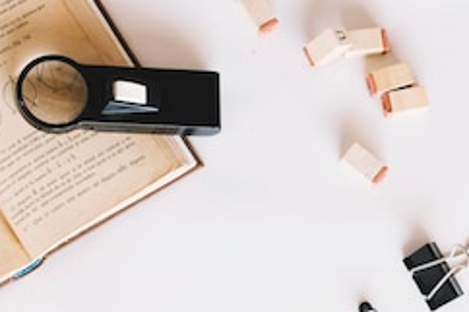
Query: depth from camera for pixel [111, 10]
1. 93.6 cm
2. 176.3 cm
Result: 1. 93.6 cm
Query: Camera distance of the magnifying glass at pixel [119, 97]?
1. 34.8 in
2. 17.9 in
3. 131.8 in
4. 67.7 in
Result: 1. 34.8 in
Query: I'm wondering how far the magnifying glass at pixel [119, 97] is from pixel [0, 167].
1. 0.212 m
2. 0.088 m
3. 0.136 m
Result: 2. 0.088 m
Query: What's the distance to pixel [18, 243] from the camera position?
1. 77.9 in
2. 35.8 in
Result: 2. 35.8 in
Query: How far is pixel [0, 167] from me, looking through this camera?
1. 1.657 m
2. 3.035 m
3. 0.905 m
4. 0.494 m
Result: 3. 0.905 m
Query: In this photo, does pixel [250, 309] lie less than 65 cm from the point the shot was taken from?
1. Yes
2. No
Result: 2. No
